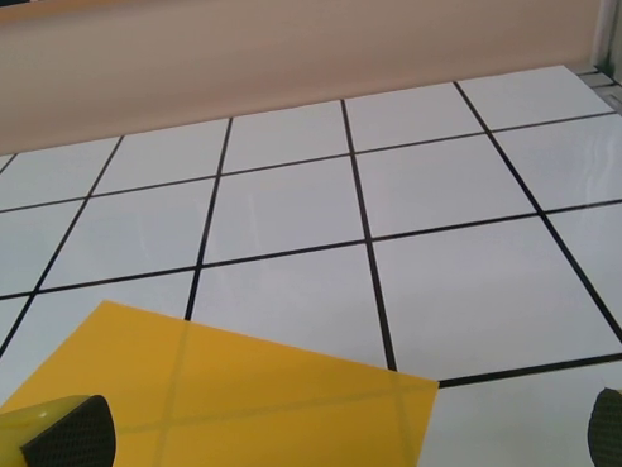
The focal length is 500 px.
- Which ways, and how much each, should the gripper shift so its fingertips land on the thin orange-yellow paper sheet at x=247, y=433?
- 0.041 metres left; 0.093 metres down; 0.080 metres forward
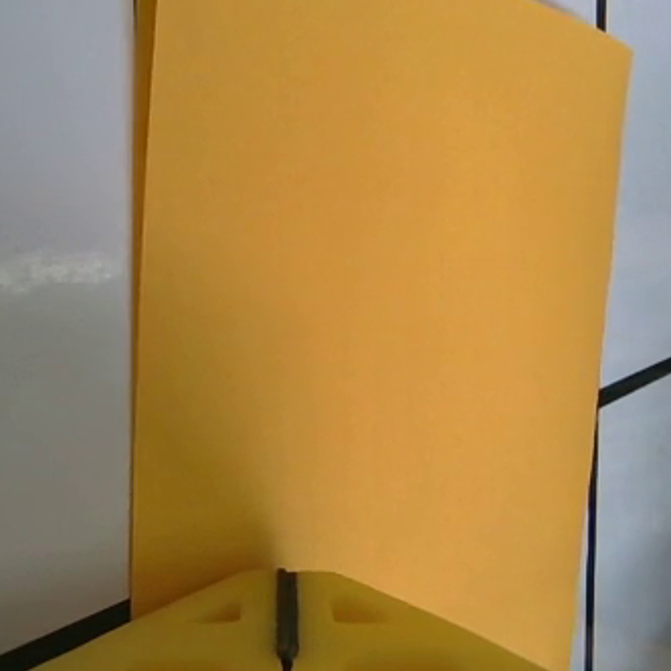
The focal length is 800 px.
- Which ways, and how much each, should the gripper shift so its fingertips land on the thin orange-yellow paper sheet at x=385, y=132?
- 0.013 metres right; 0.048 metres up; 0.035 metres forward
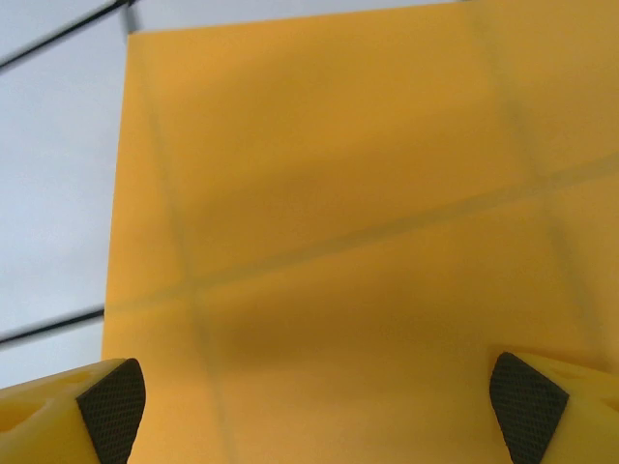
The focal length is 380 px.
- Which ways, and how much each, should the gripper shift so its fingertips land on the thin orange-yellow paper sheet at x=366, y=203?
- 0.013 metres right; 0.034 metres up; 0.030 metres forward
